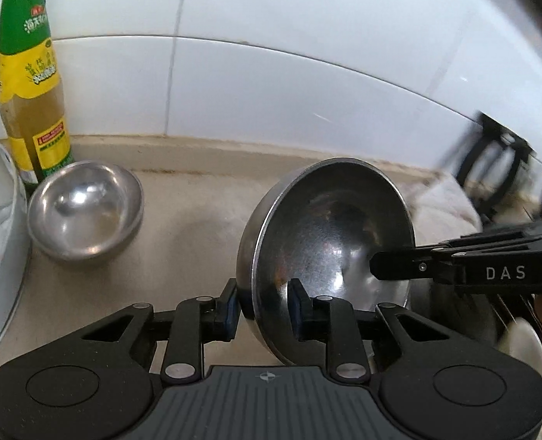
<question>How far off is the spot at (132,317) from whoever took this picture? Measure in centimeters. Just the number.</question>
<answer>8.8</answer>
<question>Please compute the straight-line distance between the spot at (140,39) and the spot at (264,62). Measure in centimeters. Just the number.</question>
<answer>13.3</answer>
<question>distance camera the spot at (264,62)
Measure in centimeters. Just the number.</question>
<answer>27.7</answer>
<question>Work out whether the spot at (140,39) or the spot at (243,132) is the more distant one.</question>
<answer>spot at (243,132)</answer>
